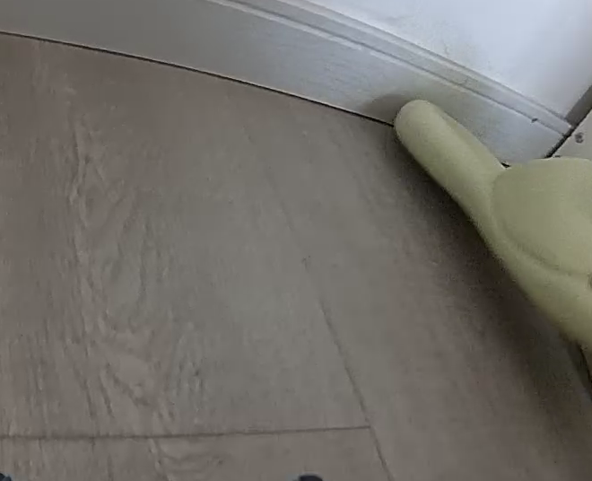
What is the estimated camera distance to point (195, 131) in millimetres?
355

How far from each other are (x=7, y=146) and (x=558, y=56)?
43.3 cm

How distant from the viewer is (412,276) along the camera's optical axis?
0.373 metres

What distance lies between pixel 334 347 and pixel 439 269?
0.122 m

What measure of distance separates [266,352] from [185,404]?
0.050 meters

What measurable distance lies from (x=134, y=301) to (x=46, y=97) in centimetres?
12.6

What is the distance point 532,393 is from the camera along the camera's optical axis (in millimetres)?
361

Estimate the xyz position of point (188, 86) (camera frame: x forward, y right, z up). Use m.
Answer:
(0.385, -0.060, 0.091)

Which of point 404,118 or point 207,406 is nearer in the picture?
point 207,406

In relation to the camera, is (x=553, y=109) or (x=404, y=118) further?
(x=553, y=109)

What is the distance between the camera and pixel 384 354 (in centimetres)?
31.4

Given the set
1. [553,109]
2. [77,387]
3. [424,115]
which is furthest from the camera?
[553,109]

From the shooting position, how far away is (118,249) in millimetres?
268

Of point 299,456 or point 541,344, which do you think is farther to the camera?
point 541,344

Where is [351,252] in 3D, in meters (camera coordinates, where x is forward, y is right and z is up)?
(0.355, 0.029, -0.006)

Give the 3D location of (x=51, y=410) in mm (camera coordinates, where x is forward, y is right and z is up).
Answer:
(204, -79, -55)

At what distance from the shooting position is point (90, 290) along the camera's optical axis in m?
0.247

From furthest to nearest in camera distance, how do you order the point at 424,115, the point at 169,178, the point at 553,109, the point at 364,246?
the point at 553,109 > the point at 424,115 > the point at 364,246 > the point at 169,178

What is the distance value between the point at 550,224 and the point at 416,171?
11.4 cm

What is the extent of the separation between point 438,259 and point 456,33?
0.567 feet

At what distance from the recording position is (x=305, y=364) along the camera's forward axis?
0.281m

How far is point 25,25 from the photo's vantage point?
0.333 metres

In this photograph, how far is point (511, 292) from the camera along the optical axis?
1.389 feet
